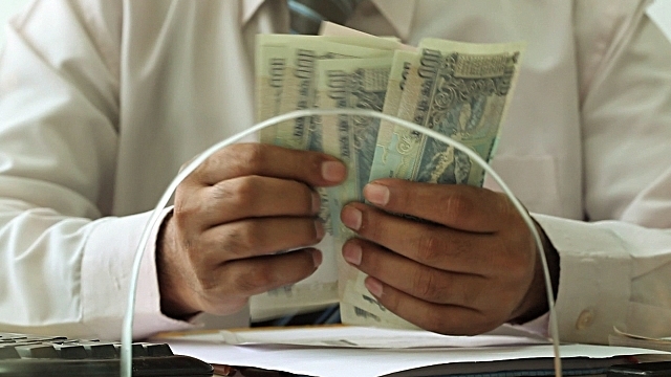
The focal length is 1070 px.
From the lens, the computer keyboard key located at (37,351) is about 0.42 m away.
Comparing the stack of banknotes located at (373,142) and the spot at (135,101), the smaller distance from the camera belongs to the stack of banknotes located at (373,142).
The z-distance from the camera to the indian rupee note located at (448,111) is 0.56 m.
